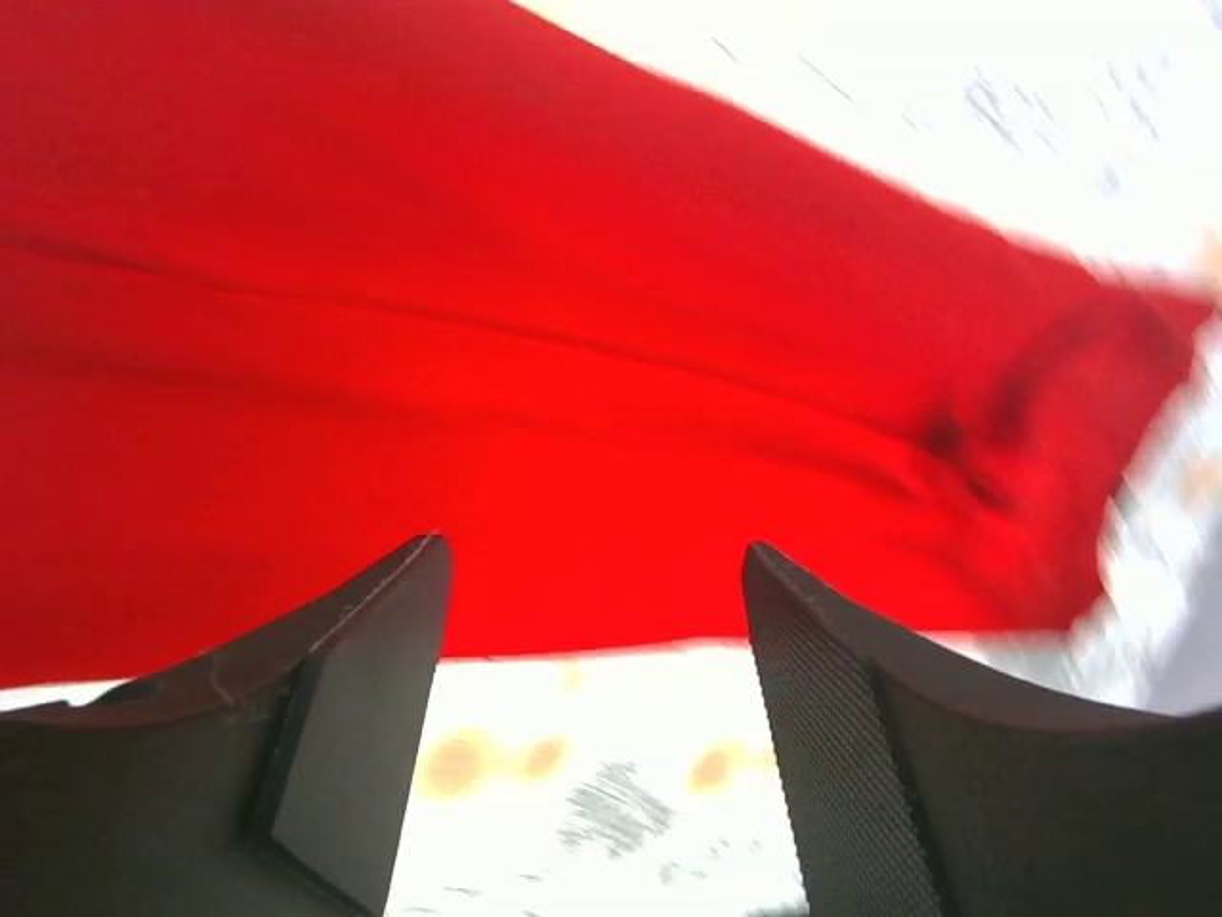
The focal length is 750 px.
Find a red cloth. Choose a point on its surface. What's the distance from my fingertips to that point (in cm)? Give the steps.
Where the fingertips would meet: pixel (589, 556), depth ≈ 14.9 cm
Red cloth: pixel (367, 276), depth ≈ 21.0 cm
Ahead = object depth - fingertip depth = 21.0 - 14.9 = 6.1 cm
Right of the fingertips ≈ -6.3 cm
Down from the fingertips ≈ -7.1 cm
Total distance = sqrt(ahead^2 + right^2 + down^2) = sqrt(6.1^2 + (-6.3)^2 + (-7.1)^2) = 11.3 cm
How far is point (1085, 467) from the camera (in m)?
0.45
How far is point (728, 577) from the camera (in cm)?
33.0
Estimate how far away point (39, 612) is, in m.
0.20
